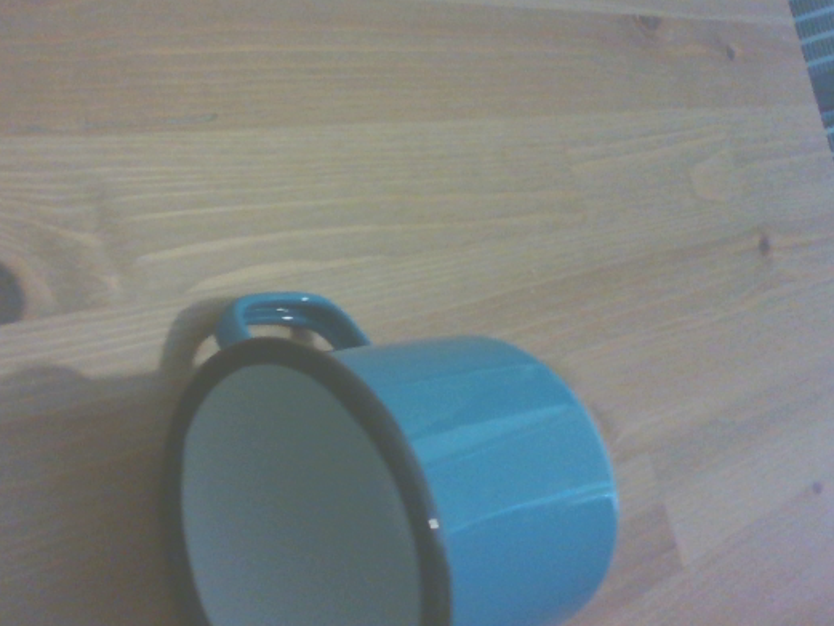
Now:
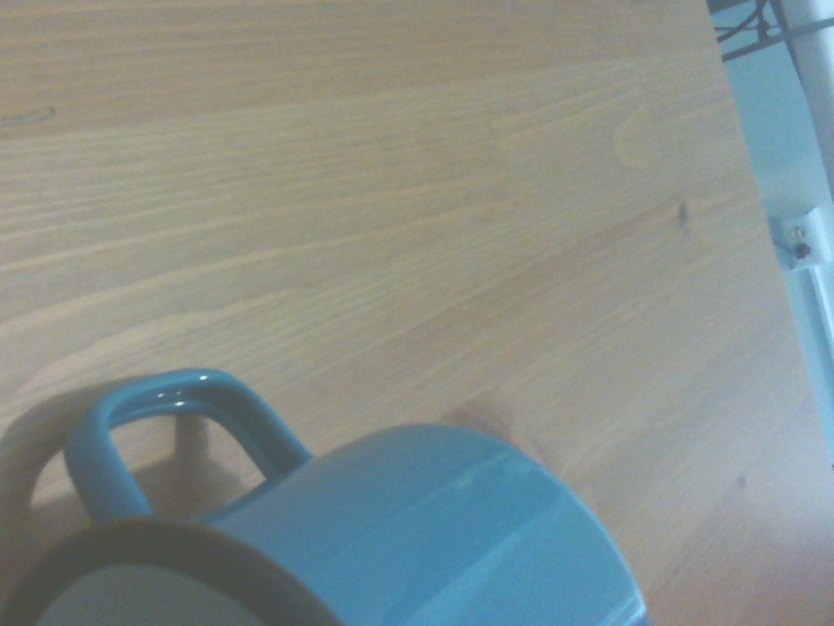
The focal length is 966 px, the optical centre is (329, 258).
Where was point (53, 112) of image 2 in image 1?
[217, 117]
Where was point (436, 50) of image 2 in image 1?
[517, 91]
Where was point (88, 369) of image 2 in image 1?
[231, 285]
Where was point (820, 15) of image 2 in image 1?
out of view
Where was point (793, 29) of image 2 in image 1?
out of view
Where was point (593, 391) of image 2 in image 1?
[655, 378]
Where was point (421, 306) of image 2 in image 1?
[492, 284]
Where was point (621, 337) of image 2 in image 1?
[689, 339]
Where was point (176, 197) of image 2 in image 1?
[298, 180]
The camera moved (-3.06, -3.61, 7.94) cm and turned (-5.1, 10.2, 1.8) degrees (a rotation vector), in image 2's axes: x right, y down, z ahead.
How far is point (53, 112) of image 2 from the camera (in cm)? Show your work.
Same point in image 1: (217, 117)
Lens distortion: small
Corrected for the turn = (217, 117) rotated by (5.1, -10.2, -1.8) degrees = (27, 27)
Shift in y = 27 - 112 = -85 px
Pixels from centre = 27 - 258 = -231 px
Depth = (focal length * move down - pixels from centre * move ahead) / shift = (966 * (-3.61) - (-231) * 7.94) / (-85) = (-3487.26 - (-1834.14)) / (-85) = -1653.12 / (-85) = 19.4 cm
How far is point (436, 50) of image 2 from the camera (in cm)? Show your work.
Same point in image 1: (517, 91)
Lens distortion: small
Corrected for the turn = (517, 91) rotated by (5.1, -10.2, -1.8) degrees = (338, 1)
Shift in x = 338 - 436 = -98 px
Pixels from centre = 338 - 329 = 9 px
Depth = (focal length * move right - pixels from centre * move ahead) / shift = (966 * (-3.06) - 9 * 7.94) / (-98) = (-2955.96 - 71.46) / (-98) = -3027.42 / (-98) = 30.9 cm
